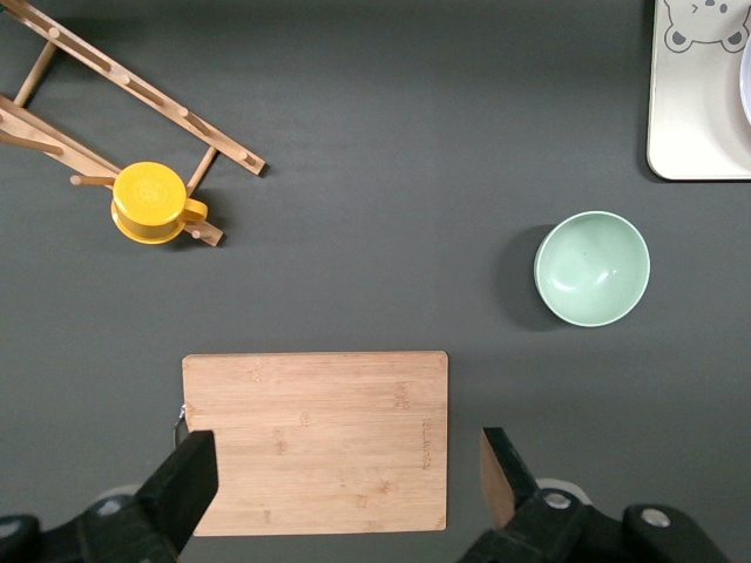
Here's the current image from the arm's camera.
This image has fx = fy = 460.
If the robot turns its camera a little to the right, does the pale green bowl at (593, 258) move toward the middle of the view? Yes
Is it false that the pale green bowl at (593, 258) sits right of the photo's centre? No
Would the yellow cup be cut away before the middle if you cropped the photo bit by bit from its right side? No
